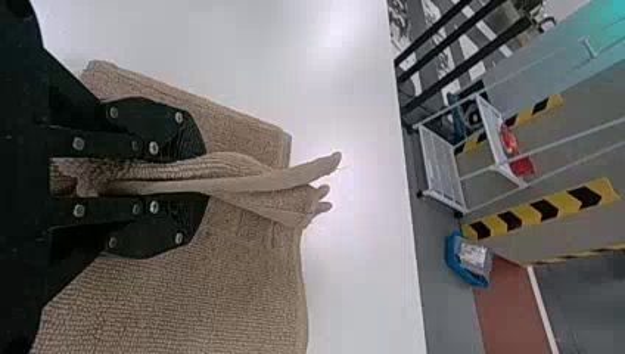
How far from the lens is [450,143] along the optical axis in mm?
2459

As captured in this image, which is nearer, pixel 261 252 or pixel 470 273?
pixel 261 252

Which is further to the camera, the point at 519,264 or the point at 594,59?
the point at 519,264

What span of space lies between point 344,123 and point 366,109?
6.3cm

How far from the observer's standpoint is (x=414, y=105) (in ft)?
7.287

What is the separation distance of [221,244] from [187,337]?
0.063m

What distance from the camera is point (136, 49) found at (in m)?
0.279

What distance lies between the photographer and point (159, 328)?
19.3 centimetres

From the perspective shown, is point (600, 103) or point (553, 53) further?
point (553, 53)

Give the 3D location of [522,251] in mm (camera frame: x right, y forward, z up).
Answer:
(1398, 2162, -516)

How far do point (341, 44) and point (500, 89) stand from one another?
7.181 ft

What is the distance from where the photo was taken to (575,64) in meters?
1.892

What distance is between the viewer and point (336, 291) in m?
0.295

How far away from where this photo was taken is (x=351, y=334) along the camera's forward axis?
28.4cm

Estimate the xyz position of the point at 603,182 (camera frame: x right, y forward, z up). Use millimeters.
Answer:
(1407, 1559, -32)

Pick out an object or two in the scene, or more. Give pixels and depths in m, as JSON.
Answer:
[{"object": "towel", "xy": [221, 294], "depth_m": 0.222}]

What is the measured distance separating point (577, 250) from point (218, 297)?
8.517 feet

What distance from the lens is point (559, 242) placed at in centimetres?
201.2
